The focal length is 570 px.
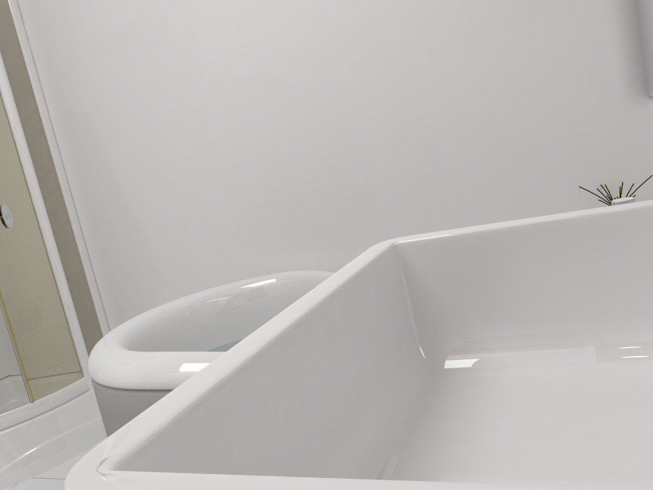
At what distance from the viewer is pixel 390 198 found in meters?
2.20

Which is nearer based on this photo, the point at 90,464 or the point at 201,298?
the point at 90,464

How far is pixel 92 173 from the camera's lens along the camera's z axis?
274 centimetres

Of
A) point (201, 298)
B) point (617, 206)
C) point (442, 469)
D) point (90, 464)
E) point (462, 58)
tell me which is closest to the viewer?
point (90, 464)

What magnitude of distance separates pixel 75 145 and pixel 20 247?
1.85 ft

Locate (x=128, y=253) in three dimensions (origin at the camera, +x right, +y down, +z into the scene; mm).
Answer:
(-967, 42, 2763)

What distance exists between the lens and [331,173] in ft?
7.45

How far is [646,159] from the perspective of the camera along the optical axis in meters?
1.85

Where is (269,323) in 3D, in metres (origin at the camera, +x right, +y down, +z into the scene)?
(-0.05, 0.08, 0.54)

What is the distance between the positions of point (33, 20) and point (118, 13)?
0.51m

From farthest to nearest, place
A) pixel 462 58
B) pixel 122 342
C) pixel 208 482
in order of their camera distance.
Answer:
pixel 462 58
pixel 122 342
pixel 208 482

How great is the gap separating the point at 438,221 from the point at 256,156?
2.65ft

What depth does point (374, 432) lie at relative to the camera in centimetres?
64

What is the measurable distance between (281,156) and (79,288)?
4.08ft

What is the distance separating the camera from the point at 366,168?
7.26 feet

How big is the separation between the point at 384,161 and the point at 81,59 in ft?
4.99

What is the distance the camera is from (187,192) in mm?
2554

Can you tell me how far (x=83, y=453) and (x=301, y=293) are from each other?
131 cm

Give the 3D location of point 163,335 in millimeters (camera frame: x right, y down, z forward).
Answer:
(-602, 334, 2091)

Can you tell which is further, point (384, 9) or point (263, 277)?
point (263, 277)

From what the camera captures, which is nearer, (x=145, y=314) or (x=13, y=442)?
(x=145, y=314)

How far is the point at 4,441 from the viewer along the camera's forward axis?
2.40 metres

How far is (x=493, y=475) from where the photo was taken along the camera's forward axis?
56 cm
